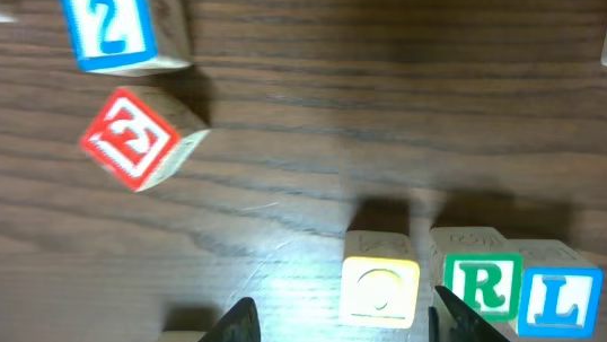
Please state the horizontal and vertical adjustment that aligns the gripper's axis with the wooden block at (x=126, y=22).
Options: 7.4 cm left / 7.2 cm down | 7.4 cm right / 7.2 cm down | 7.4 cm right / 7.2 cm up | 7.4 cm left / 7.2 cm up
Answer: 7.4 cm left / 7.2 cm up
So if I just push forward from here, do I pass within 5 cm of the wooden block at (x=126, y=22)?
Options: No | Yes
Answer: No
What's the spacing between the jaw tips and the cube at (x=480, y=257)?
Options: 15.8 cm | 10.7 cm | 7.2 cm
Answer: 7.2 cm
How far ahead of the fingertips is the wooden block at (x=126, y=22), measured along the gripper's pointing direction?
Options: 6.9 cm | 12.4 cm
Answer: 6.9 cm
